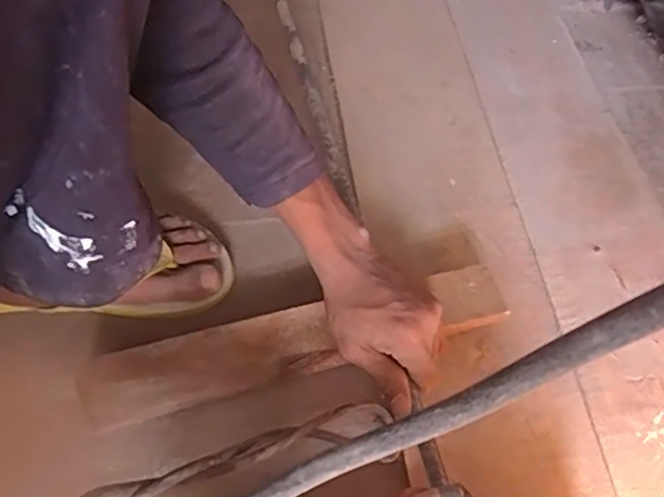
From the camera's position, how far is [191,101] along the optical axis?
40.2cm

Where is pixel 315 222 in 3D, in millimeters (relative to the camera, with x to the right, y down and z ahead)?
(-11, -18, 431)

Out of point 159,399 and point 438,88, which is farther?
point 438,88

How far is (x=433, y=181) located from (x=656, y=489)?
0.323 m

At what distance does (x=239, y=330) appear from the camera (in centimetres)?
47.5

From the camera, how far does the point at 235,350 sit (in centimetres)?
46.3

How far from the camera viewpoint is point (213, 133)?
413 mm

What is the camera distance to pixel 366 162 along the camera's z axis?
61.6cm

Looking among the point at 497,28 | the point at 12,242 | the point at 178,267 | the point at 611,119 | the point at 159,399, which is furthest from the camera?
the point at 497,28

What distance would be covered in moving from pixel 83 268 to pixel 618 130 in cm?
55.7

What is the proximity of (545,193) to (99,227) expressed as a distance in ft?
1.394

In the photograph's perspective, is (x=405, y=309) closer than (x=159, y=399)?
Yes

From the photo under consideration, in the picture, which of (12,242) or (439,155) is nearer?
(12,242)

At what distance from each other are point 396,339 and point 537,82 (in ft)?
1.368

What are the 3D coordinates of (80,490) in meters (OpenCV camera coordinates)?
(-0.181, 0.175, 0.454)

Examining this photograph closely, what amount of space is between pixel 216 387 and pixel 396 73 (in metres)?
0.403

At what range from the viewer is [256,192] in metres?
0.435

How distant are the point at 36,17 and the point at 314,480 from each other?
0.186 meters

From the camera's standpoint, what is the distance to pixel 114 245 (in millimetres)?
367

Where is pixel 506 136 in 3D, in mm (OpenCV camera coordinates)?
(183, -118, 636)

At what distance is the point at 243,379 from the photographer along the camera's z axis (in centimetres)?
46.8

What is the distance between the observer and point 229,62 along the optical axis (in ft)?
1.290

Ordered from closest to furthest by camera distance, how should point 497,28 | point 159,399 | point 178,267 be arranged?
point 159,399, point 178,267, point 497,28
